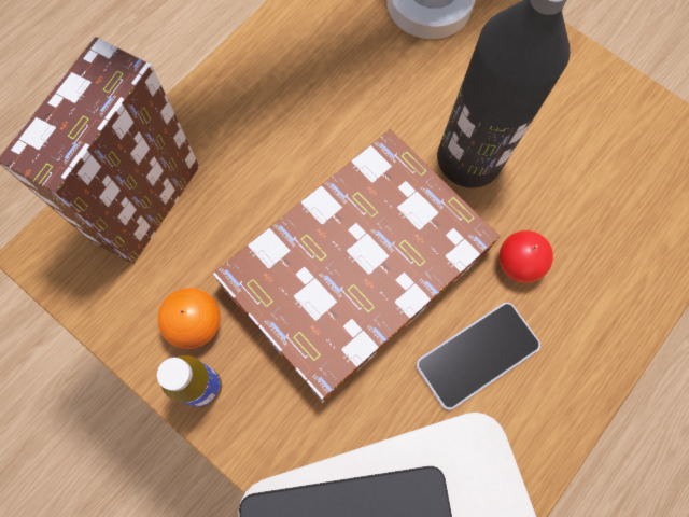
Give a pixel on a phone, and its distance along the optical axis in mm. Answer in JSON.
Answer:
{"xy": [477, 355], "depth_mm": 709}

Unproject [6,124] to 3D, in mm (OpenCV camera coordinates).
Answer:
(-858, -341, 1523)

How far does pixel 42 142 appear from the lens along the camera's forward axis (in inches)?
21.35

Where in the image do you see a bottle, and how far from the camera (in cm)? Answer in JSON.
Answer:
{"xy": [190, 381], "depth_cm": 58.1}

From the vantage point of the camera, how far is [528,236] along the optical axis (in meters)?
0.71

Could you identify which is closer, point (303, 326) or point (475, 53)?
point (475, 53)

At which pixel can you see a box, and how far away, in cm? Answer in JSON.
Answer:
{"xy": [355, 262], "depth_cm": 69.3}

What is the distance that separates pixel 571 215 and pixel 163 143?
51.1 cm

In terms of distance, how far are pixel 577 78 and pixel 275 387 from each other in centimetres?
58.7

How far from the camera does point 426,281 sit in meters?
0.69

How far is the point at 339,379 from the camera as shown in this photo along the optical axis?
653mm

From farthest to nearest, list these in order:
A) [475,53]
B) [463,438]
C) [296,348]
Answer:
[296,348] → [475,53] → [463,438]

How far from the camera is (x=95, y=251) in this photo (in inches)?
29.33

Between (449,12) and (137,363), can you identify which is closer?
(137,363)

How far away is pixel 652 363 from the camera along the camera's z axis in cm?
138.1

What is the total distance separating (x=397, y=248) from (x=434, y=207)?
0.07 m

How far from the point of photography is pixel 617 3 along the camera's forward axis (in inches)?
66.07

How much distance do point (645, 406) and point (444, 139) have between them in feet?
3.12

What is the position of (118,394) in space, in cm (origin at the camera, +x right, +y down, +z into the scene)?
(-50.1, 30.3, 133.2)

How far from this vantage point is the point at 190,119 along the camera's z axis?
0.80 metres
